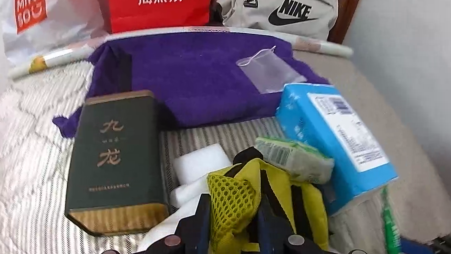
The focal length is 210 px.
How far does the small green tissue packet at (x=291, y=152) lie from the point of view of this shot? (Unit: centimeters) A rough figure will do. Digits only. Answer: 16
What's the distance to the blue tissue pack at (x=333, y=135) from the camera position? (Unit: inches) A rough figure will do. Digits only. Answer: 8
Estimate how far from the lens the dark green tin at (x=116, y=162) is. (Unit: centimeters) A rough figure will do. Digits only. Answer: 14
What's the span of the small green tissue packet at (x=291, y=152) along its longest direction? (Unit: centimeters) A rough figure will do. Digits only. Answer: 7
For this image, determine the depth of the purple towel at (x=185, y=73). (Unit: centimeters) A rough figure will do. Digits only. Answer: 31
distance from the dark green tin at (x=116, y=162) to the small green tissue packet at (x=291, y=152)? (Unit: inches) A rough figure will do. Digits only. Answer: 5
